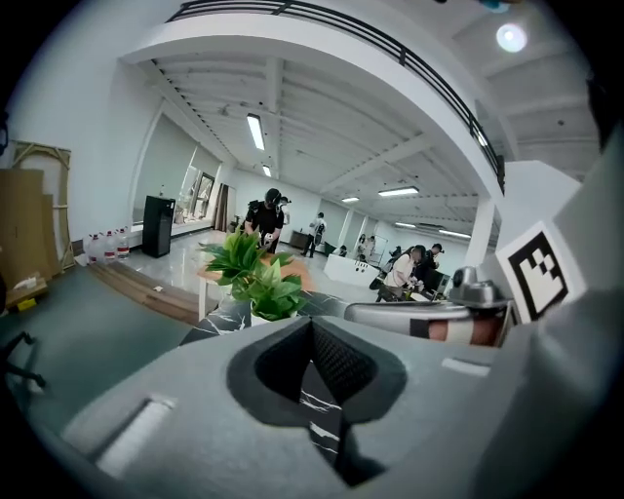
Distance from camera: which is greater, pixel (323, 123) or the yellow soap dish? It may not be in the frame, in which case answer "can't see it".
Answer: can't see it
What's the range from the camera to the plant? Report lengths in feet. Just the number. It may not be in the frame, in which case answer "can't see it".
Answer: 1.0
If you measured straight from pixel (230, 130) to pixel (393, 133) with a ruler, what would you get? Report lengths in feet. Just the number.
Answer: 11.2
